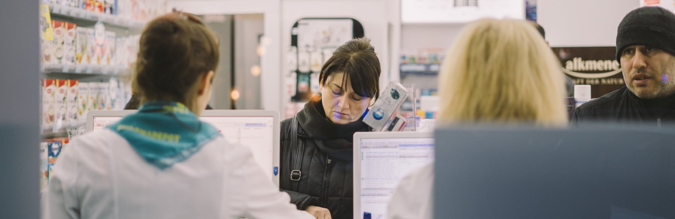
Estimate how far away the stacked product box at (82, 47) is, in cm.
347.5
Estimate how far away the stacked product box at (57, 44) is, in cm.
324.0
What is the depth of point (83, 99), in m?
3.56
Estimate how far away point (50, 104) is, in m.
3.19
